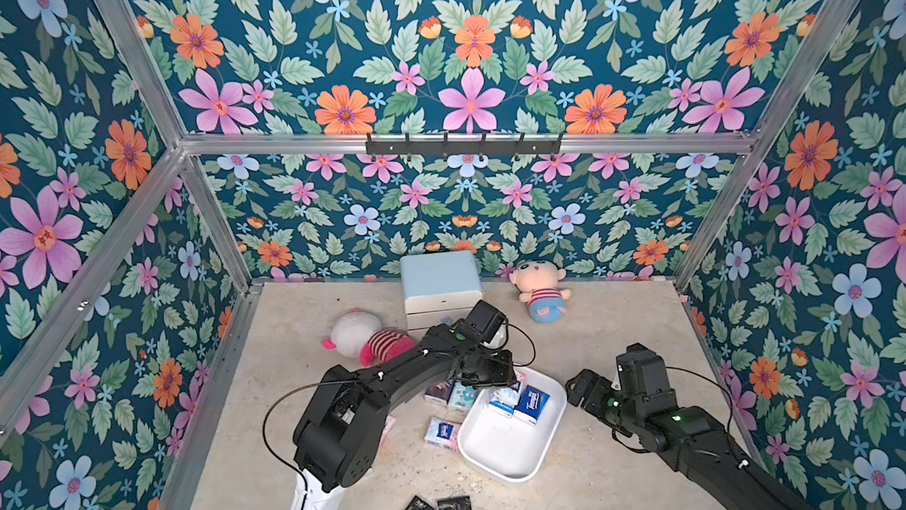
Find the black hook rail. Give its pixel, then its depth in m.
(407, 148), 0.939 m
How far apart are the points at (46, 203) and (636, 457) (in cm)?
110.0
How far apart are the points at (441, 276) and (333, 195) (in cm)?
32.2
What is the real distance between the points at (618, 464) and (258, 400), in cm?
77.2
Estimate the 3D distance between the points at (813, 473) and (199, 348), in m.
1.301
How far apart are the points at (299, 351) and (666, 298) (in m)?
0.943
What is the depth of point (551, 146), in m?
0.933
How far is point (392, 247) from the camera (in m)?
1.185
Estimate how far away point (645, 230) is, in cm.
115.0
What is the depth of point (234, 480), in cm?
90.1
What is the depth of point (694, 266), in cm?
120.1
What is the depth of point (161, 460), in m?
0.929
